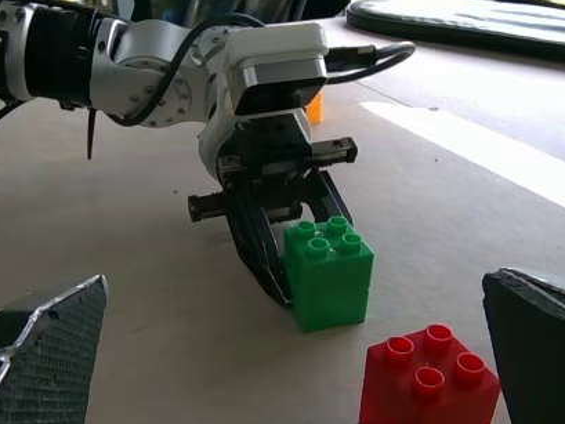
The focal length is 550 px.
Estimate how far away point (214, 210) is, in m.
0.292
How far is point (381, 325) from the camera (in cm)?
24.5
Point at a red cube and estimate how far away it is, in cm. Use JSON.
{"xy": [431, 391], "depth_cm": 16.2}
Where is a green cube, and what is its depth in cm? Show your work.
Location: (328, 257)
Opposite edges: (322, 223), (340, 325)
Size in pixels = √((340 − 322)² + (325 − 223)²) = 104 px
Real size ≈ 4.6 cm
Depth = focal length × real size / size in pixels = 550 × 4.6 / 104 = 24.3 cm
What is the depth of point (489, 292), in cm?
9.9
